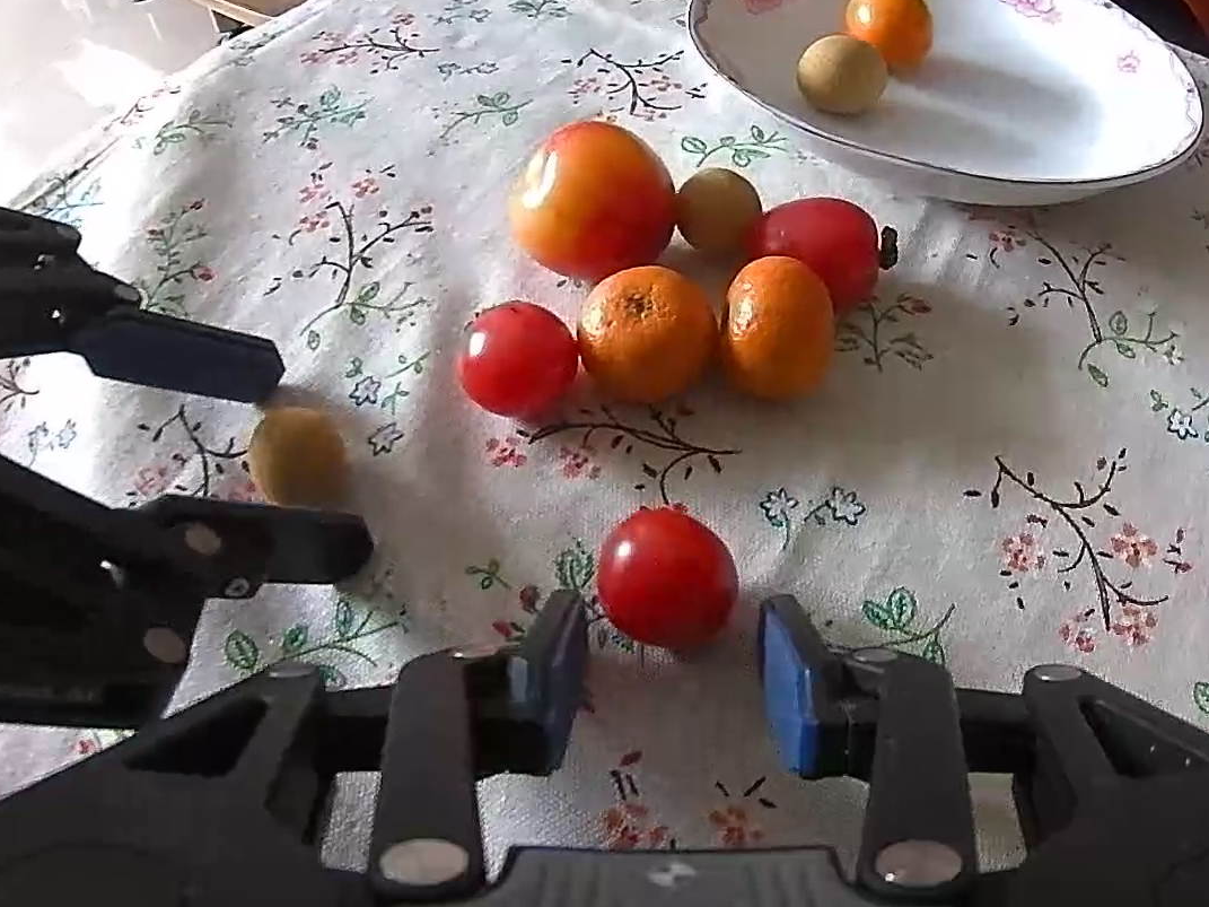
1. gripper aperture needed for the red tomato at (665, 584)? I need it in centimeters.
2.7 cm, roughly.
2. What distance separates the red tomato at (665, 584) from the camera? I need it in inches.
About 5.6 in.
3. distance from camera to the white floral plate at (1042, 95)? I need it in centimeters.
Approximately 28.2 cm.
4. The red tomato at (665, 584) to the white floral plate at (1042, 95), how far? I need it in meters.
Best guess: 0.250 m.
